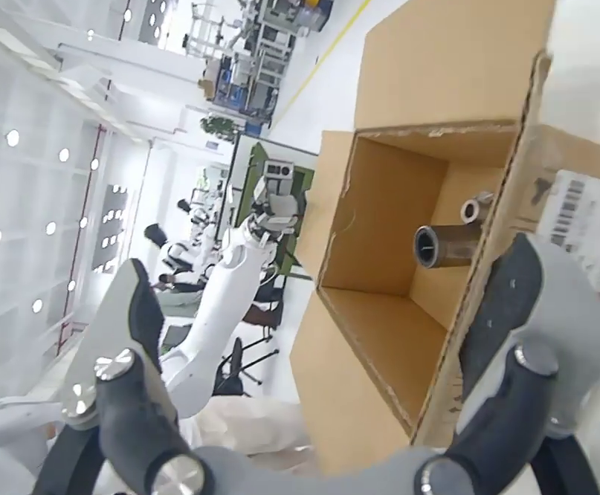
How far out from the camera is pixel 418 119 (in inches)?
11.86

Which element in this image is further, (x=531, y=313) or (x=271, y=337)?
(x=271, y=337)

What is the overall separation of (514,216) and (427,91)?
0.139 metres

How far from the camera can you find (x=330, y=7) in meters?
4.398

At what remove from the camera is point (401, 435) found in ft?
0.878

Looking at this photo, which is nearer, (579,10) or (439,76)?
(439,76)

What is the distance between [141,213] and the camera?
665.6cm

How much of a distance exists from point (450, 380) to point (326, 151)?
1.382ft

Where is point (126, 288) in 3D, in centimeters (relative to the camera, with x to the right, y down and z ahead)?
(-5.0, 1.2, 10.3)

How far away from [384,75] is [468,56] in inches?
5.89

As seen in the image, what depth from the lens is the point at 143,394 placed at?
73 millimetres

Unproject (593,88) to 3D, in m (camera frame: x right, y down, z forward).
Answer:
(0.284, -0.154, 0.310)

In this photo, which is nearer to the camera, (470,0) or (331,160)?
(470,0)

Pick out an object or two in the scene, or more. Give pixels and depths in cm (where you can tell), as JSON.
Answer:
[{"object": "dark metal tube", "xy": [440, 247], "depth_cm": 37.3}, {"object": "small pale ring", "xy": [476, 208]}]

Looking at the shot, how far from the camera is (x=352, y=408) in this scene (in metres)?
0.344

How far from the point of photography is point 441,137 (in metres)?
0.304

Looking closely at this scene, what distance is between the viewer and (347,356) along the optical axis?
381 millimetres

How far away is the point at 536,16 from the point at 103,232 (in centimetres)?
737.6
